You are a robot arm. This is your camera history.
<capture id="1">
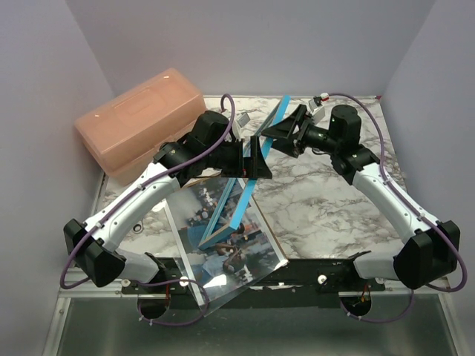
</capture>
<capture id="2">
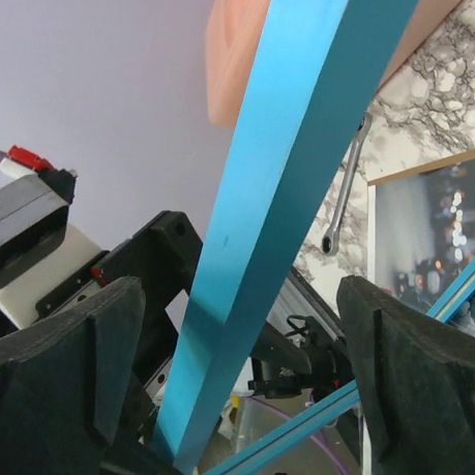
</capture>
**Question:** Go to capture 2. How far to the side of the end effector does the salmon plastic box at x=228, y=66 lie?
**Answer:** left by 3.0 centimeters

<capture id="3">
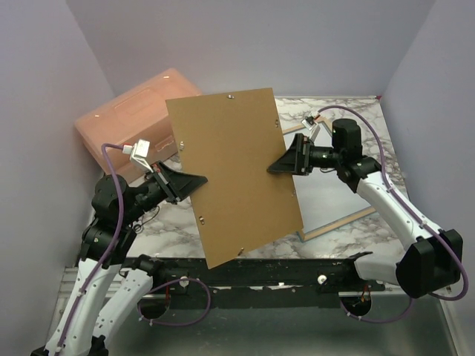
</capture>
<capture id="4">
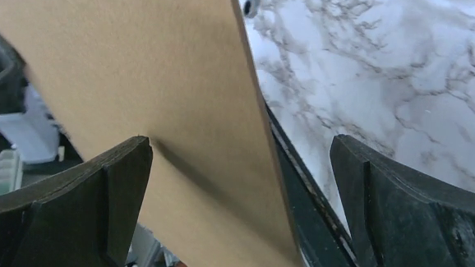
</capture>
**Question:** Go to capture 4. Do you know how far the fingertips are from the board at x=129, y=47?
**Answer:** 6.3 centimeters

